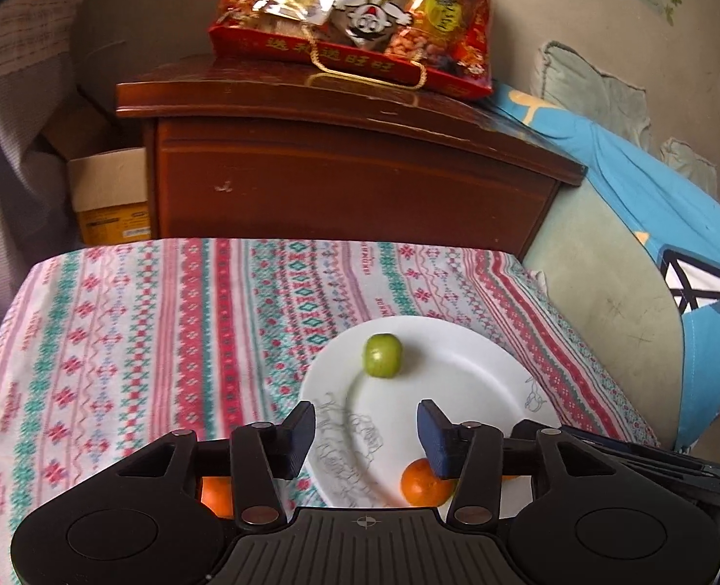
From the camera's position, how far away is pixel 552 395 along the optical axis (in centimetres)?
29.1

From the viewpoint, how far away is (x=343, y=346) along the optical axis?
0.266 meters

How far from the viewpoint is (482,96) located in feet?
1.603

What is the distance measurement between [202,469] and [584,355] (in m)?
0.379

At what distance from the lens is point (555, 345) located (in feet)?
1.133

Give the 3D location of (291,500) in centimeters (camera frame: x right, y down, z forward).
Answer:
(-4.0, 11.9, 18.1)

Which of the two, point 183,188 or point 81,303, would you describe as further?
point 183,188

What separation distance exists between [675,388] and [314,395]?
1.140 ft

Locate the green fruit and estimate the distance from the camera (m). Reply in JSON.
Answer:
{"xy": [383, 354], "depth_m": 0.247}

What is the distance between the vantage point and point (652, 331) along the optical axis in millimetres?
288

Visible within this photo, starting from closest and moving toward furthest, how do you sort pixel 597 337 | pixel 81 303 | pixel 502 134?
pixel 81 303, pixel 502 134, pixel 597 337

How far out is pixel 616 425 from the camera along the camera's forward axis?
0.267 metres

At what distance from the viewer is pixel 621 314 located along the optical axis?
32.7cm

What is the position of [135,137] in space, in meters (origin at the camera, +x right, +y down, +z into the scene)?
(-0.420, -0.301, 0.545)

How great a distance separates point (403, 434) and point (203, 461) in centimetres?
16.9

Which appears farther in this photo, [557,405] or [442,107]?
[442,107]

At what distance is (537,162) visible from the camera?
34.4 cm

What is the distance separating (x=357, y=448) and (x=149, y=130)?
298 millimetres
